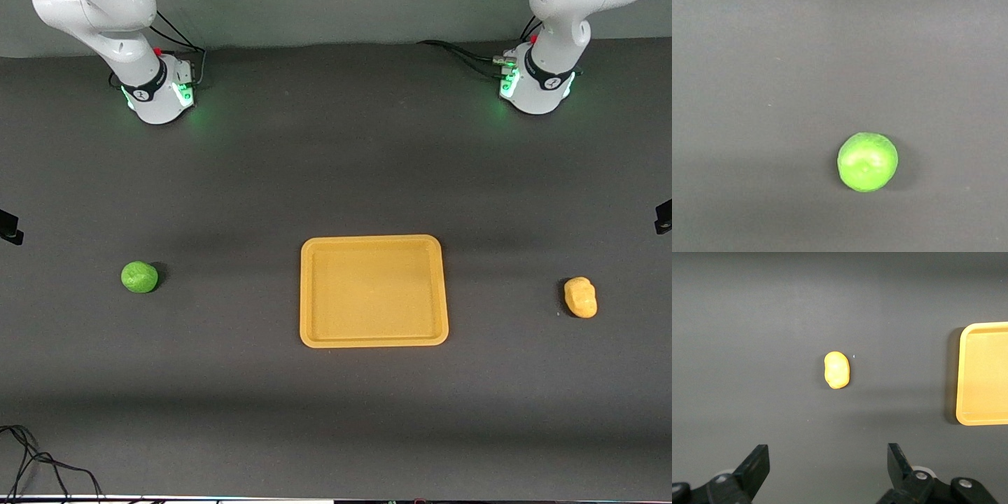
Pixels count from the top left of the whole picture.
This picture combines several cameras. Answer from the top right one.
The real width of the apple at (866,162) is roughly 8 centimeters.
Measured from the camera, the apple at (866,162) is 49 centimeters away.
